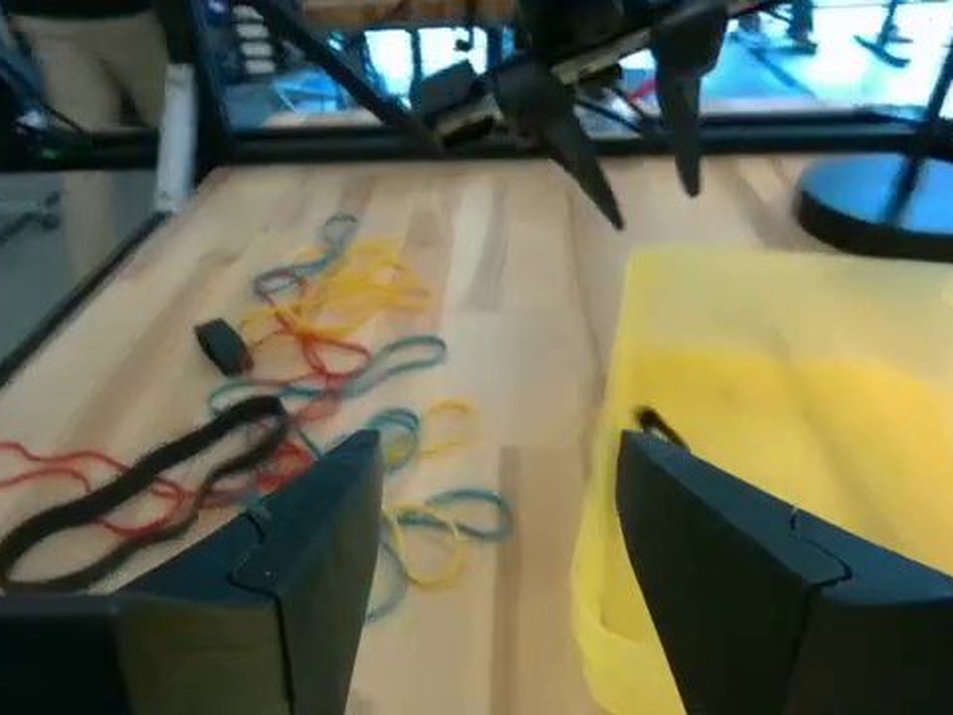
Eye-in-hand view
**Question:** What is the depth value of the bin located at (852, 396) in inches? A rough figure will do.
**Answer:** about 14 inches

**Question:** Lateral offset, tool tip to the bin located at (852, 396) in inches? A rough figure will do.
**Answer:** 8 inches right

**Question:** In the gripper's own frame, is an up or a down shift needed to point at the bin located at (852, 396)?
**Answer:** down

